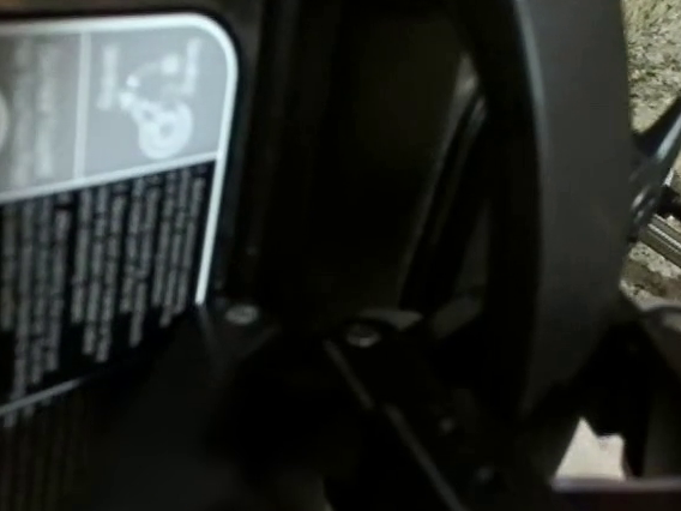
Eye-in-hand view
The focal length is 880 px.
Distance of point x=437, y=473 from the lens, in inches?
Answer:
3.5 inches.
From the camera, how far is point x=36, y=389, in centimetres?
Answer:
13.8 centimetres, roughly.
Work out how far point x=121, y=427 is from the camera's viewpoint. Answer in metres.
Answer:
Approximately 0.114 metres.
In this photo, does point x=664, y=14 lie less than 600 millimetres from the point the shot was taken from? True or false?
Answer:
false
